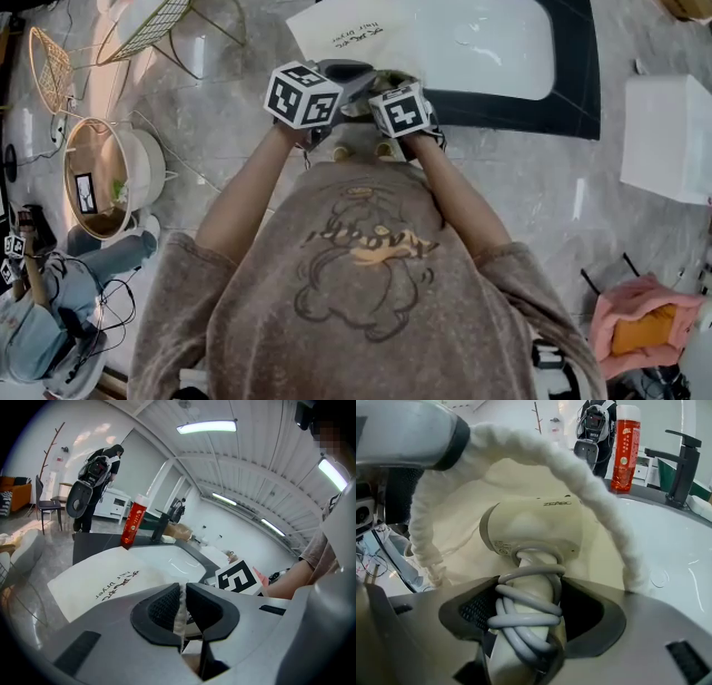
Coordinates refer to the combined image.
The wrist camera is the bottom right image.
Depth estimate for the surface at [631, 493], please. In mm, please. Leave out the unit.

223

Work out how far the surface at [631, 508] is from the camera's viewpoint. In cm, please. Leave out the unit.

20

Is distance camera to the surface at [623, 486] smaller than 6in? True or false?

false

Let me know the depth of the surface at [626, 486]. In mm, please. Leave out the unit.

221

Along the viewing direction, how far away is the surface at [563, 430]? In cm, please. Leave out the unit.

164

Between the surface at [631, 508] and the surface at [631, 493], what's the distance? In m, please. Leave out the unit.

0.07

